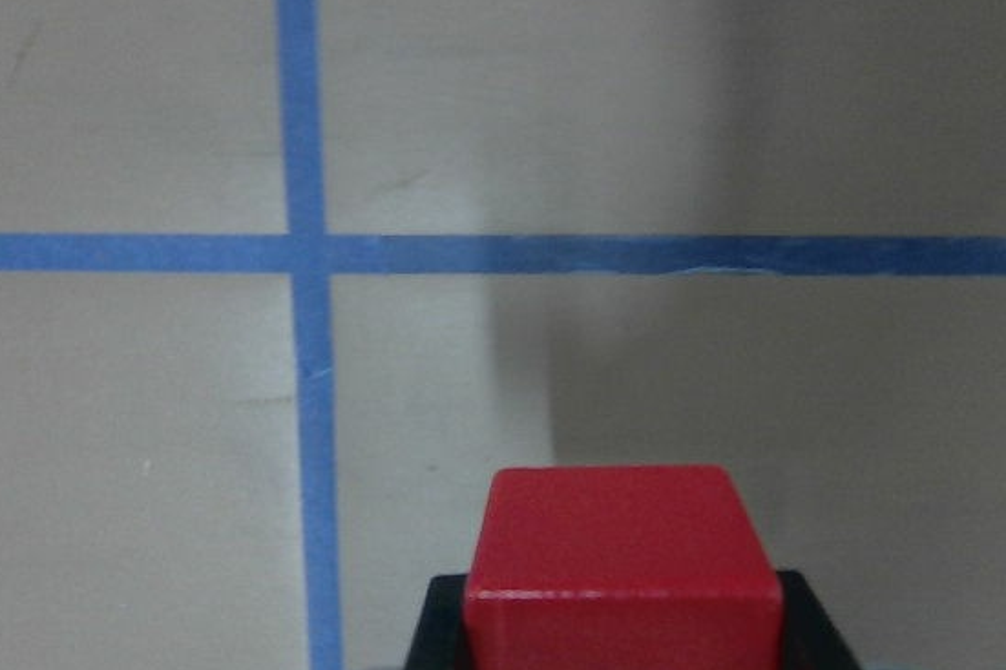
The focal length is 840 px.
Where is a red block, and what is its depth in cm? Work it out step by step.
Location: (625, 594)
Opposite edges: (466, 607), (780, 607)
Size in pixels = 780 - 466 = 314 px
Physical size ~ 4.9 cm
Distance = focal length * physical size / size in pixels = 840 * 4.9 / 314 = 13.1 cm
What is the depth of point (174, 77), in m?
0.216
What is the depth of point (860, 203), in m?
0.216
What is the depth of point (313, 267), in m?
0.225
